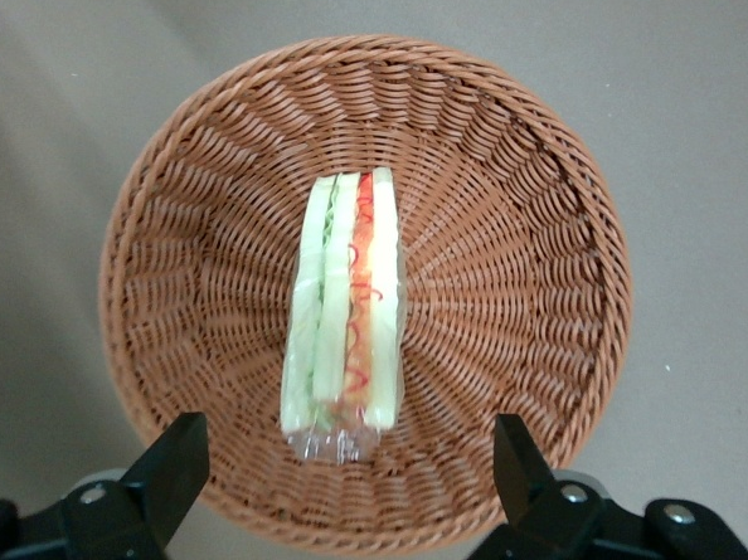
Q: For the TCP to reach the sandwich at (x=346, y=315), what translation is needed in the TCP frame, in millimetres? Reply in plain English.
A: The move that takes the tool tip to the sandwich at (x=346, y=315), in its own frame, is 7 mm to the left, 20 mm up and 61 mm forward.
